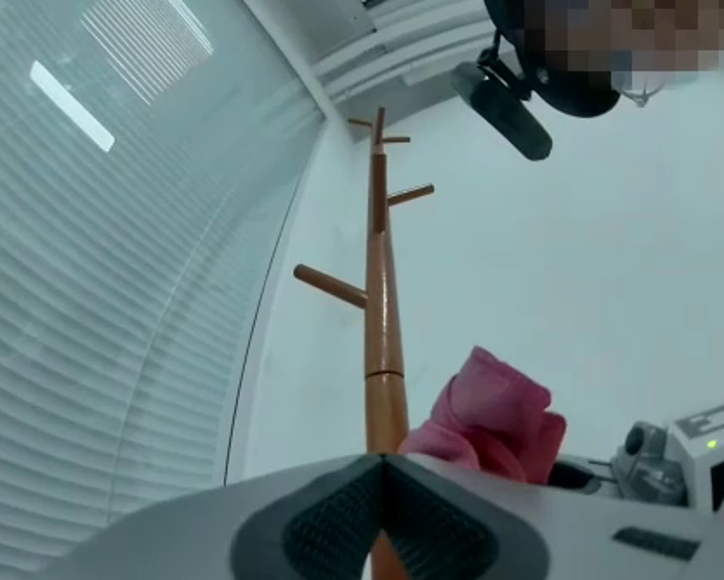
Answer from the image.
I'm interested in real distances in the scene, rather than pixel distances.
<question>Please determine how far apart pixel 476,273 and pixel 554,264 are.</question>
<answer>17.7 centimeters</answer>
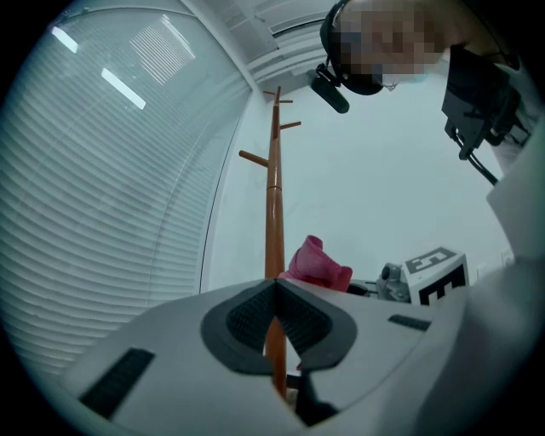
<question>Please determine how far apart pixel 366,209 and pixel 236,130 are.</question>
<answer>80.1 centimeters</answer>
